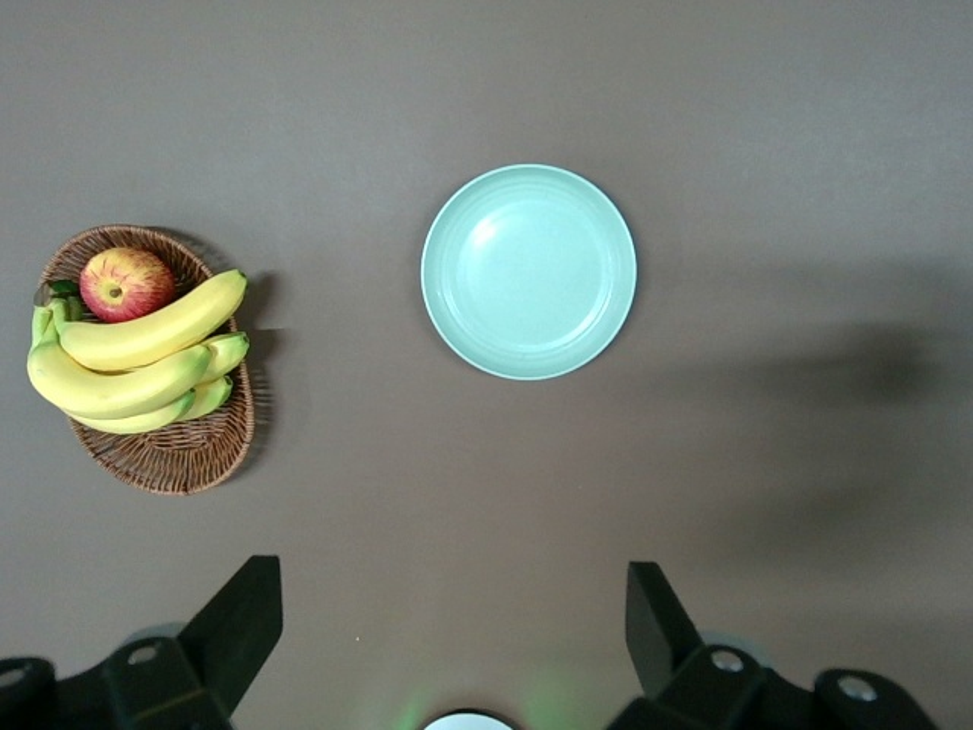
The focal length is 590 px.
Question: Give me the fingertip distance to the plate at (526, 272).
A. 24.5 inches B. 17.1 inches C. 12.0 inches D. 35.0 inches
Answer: B

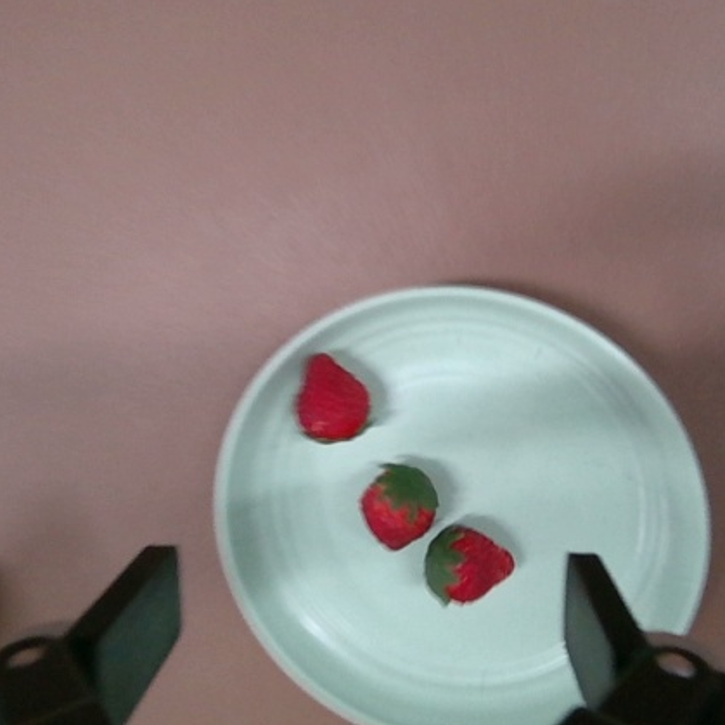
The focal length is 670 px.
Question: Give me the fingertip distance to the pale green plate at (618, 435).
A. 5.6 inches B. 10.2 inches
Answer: A

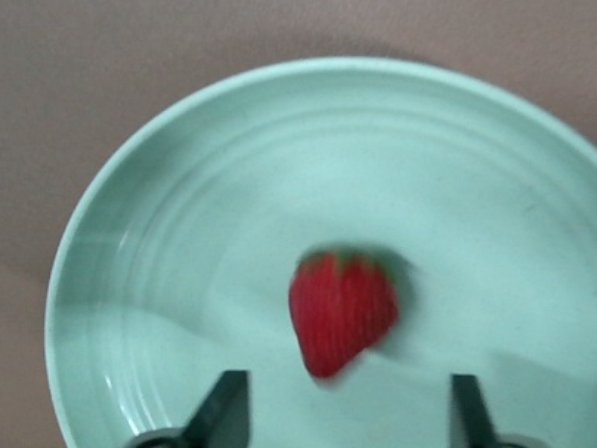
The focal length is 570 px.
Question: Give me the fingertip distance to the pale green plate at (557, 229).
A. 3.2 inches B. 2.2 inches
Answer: A

